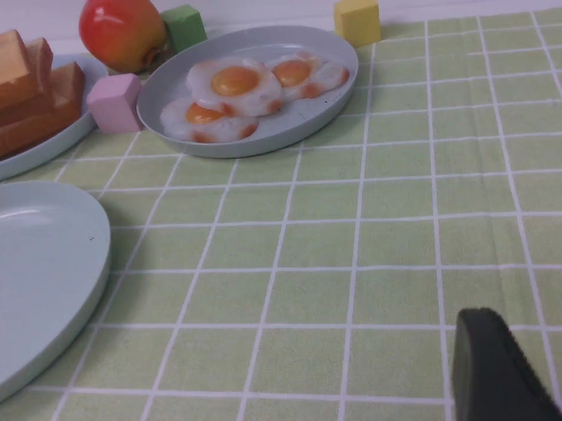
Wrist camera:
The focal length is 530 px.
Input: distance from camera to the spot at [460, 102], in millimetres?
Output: 401 mm
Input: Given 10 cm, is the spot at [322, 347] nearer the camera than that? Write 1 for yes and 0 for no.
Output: 0
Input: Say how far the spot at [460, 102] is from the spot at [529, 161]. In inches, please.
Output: 3.4 in
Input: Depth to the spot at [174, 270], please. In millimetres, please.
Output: 332 mm
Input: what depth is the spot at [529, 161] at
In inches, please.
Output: 13.3 in
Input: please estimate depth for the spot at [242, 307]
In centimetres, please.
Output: 30.0 cm
